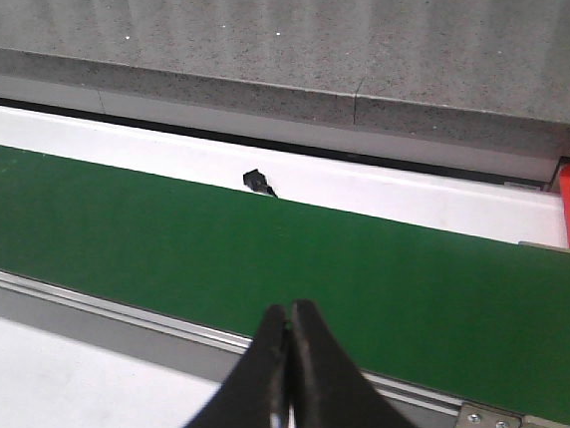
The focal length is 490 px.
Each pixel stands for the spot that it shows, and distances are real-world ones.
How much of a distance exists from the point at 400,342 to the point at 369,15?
1.823ft

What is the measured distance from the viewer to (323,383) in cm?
7.9

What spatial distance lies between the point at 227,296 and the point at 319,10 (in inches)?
21.51

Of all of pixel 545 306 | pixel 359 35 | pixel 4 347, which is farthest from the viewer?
pixel 359 35

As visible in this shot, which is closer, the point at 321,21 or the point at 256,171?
the point at 256,171

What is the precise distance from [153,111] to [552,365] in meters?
0.542

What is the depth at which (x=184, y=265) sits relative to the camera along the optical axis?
15.17 inches

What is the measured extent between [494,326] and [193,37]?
54.3 cm

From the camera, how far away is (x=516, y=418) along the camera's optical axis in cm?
29.0

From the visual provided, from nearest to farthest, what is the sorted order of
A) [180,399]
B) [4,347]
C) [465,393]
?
[465,393], [180,399], [4,347]

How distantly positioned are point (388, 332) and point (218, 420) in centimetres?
28.0

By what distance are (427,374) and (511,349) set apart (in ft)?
0.197

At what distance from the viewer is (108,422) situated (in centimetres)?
36.6

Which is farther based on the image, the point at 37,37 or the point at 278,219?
the point at 37,37

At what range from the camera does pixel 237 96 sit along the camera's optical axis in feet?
1.933

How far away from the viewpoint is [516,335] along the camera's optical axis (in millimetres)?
330

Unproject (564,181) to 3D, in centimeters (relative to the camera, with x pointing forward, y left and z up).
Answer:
(51.9, -29.4, 3.5)

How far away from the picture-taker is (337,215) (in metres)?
0.425

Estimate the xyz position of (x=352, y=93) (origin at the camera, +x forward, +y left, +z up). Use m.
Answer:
(0.542, -0.074, 0.133)

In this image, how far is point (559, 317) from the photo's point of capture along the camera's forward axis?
1.115ft

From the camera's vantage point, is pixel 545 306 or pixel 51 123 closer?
pixel 545 306

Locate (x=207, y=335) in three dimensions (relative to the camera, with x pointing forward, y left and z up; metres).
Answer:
(0.346, 0.054, -0.085)

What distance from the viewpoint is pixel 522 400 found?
295mm
